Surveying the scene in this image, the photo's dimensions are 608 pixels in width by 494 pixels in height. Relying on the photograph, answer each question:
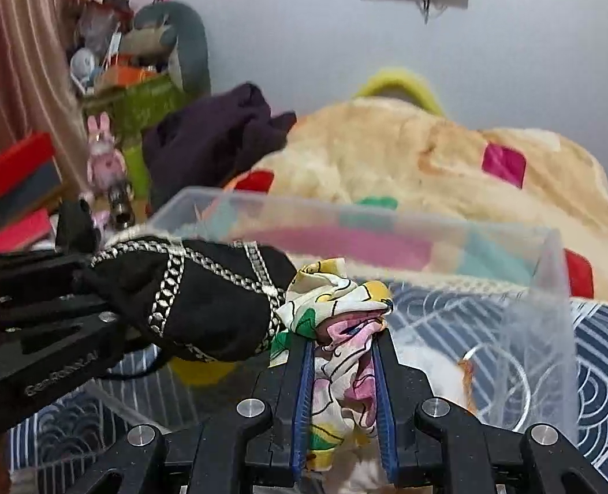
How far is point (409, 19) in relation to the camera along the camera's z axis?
43.95 inches

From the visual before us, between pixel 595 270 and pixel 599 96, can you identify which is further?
pixel 599 96

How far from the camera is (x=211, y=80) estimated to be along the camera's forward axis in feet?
5.289

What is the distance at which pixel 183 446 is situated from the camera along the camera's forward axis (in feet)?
0.223

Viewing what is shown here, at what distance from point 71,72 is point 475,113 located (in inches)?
74.90

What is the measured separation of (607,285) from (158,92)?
1.660 metres

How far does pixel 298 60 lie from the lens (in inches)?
55.02

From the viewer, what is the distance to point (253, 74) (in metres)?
1.517

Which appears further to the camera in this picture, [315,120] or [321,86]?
[321,86]

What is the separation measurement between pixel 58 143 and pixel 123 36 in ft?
2.016

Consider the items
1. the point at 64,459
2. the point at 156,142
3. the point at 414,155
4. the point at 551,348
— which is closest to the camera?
the point at 551,348

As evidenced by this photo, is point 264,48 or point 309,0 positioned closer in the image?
point 309,0

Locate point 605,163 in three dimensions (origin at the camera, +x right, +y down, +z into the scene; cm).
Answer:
(125.2, -36.5, 106.9)

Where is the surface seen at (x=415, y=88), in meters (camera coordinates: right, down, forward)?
(0.426, -0.631, 1.260)

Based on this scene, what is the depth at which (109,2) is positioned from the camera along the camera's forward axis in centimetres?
131.2

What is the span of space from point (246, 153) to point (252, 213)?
466 millimetres

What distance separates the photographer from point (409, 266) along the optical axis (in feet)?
0.731

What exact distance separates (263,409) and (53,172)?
1.201 m

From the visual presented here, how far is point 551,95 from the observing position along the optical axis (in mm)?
1043

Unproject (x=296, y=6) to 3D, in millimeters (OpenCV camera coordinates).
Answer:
(-54, -1000, 1242)

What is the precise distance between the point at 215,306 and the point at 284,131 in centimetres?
62.7

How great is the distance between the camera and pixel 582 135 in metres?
1.063

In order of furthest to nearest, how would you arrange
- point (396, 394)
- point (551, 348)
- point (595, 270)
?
point (595, 270)
point (551, 348)
point (396, 394)
